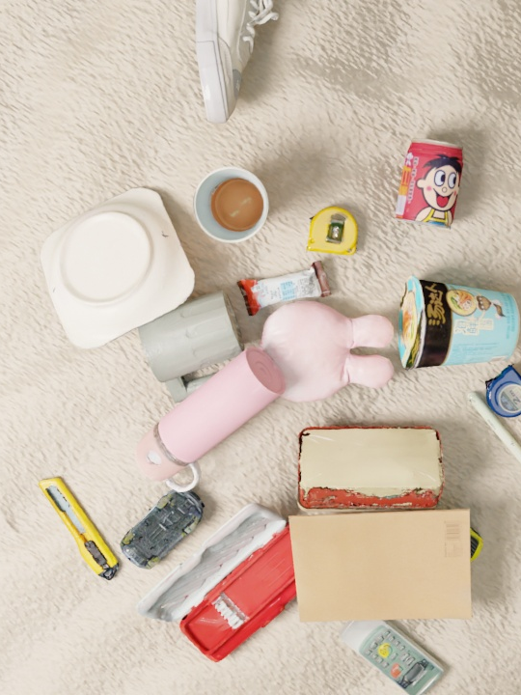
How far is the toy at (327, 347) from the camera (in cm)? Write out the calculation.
Edge pixels: (260, 341), (392, 341)
Real size parallel to the image plane ≈ 15.4 cm
Apparent size = 392 − 260 = 132 px
Focal length ≈ 890 px
Depth = focal length × real size ÷ apparent size = 890 × 15.4 ÷ 132 = 103.8 cm
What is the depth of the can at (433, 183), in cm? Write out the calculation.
Edge pixels: (438, 141), (422, 222)
Real size parallel to the image plane ≈ 9.4 cm
Apparent size = √((438 − 422)² + (222 − 141)²) = 83 px
Depth = focal length × real size ÷ apparent size = 890 × 9.4 ÷ 83 = 100.8 cm
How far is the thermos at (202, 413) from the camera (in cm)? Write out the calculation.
Edge pixels: (140, 468), (275, 362)
Real size parallel to the image plane ≈ 19.8 cm
Apparent size = √((275 − 140)² + (468 − 362)²) = 172 px
Depth = focal length × real size ÷ apparent size = 890 × 19.8 ÷ 172 = 102.5 cm
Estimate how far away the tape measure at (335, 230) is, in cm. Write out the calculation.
Edge pixels: (308, 230), (358, 230)
Real size parallel to the image plane ≈ 5.7 cm
Apparent size = 358 − 308 = 50 px
Depth = focal length × real size ÷ apparent size = 890 × 5.7 ÷ 50 = 101.5 cm
